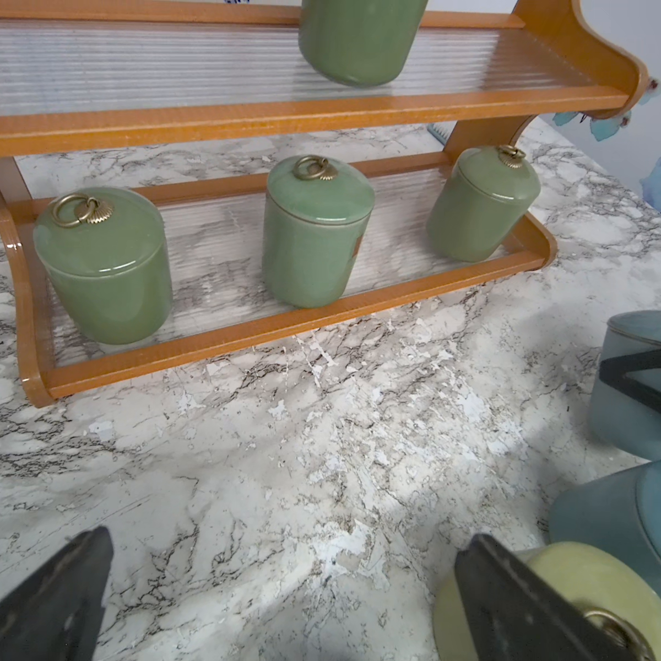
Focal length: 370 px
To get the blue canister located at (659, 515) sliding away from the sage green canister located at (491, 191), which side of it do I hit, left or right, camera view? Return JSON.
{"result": "left"}
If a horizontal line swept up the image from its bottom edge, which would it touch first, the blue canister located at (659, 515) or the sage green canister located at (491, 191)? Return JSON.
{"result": "the blue canister"}
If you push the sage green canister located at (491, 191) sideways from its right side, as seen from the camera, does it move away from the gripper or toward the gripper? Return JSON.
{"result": "toward the gripper"}
